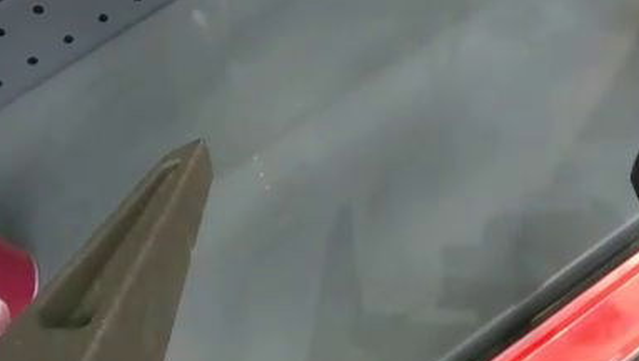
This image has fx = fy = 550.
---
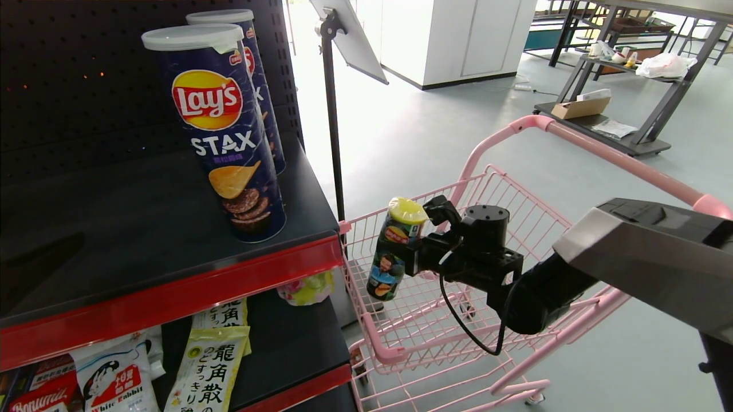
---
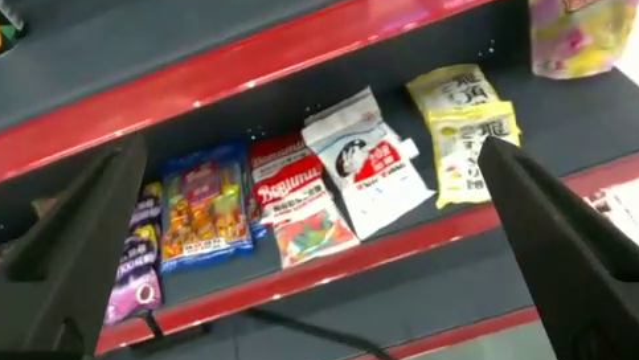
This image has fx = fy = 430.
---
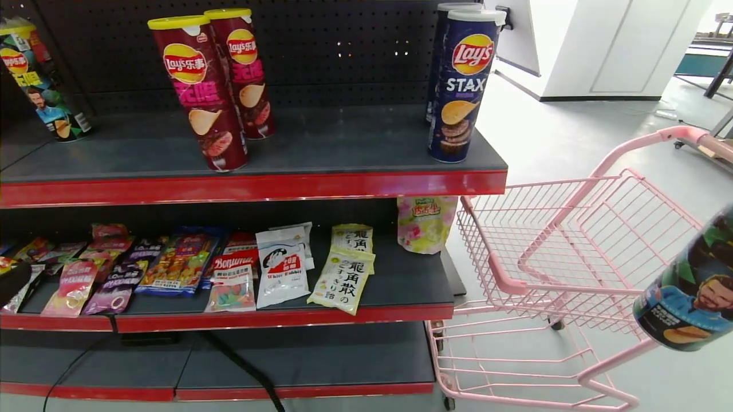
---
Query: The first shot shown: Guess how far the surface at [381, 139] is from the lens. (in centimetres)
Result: 25.8 cm, roughly.
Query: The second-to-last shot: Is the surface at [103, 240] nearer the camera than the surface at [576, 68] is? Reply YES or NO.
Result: YES
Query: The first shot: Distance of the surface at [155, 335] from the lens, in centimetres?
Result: Somewhere near 10.1 cm.
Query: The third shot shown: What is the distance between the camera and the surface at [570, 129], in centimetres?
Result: Depth: 74.5 cm.
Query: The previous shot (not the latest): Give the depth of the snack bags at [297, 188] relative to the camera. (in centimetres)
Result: Somewhere near 73.2 cm.
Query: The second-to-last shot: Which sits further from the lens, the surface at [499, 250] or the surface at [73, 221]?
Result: Farther: the surface at [499, 250]
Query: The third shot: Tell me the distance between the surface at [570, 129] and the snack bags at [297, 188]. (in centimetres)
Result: approx 45.2 cm
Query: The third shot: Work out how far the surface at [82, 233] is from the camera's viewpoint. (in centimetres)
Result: That's 8.5 cm.
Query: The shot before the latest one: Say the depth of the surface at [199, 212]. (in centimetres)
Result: 75.9 cm, roughly.
